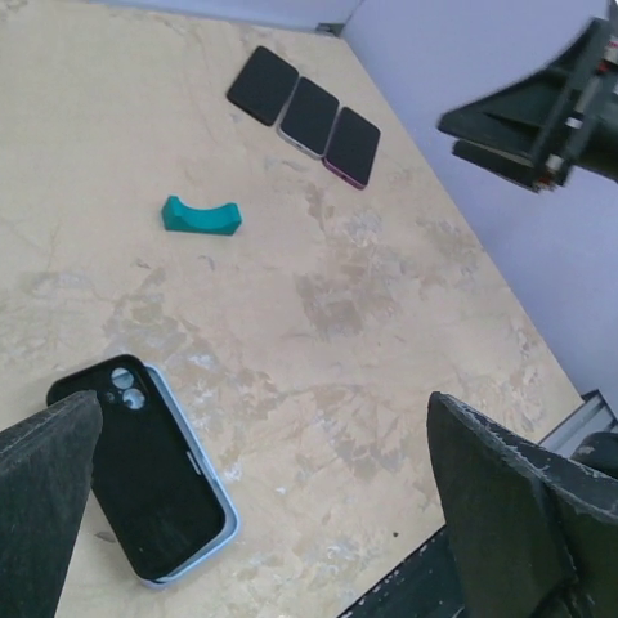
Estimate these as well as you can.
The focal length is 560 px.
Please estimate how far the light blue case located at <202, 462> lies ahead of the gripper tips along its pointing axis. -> I'd say 4.5 inches.
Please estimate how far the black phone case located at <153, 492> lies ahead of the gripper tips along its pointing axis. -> I'd say 3.3 inches.
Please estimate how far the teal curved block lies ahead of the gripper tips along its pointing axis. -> I'd say 14.2 inches.
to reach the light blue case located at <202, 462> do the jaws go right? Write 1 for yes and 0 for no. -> 0
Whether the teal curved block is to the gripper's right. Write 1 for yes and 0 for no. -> 0
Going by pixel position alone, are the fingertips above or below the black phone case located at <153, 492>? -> The fingertips appear above the black phone case located at <153, 492> in the camera image.
